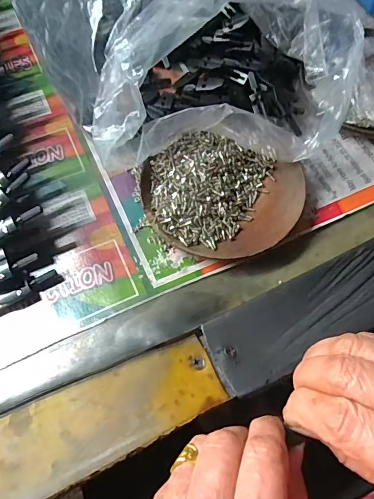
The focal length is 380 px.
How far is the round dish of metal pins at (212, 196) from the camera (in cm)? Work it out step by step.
Opposite edges: (140, 196), (306, 196)
True size ≈ 11.9 cm
Size in the image = 306 - 140 = 166 px
Distance from the camera = focal length × true size / size in the image = 380 × 11.9 / 166 = 27.2 cm
